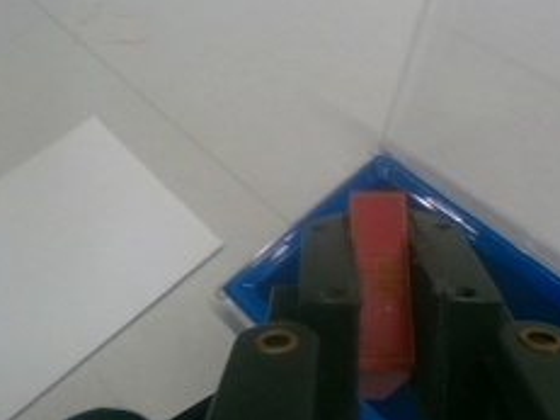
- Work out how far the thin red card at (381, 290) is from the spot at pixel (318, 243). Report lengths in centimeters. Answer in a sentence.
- It comes to 1.4 centimeters.
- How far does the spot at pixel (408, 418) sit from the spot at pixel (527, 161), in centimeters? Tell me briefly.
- Around 12.3 centimeters.
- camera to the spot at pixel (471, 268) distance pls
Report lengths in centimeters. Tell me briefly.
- Estimated at 8.1 centimeters.
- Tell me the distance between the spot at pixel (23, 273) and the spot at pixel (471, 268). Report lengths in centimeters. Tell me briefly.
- Approximately 19.8 centimeters.
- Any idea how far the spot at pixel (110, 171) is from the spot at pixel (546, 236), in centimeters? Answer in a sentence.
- They're about 18.9 centimeters apart.
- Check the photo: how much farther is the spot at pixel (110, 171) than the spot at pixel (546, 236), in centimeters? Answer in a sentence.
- The spot at pixel (110, 171) is 5.4 centimeters farther back.
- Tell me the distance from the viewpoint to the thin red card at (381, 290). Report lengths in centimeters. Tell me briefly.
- Looks like 9.1 centimeters.
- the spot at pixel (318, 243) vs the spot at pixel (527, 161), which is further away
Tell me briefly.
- The spot at pixel (527, 161), I'd say.
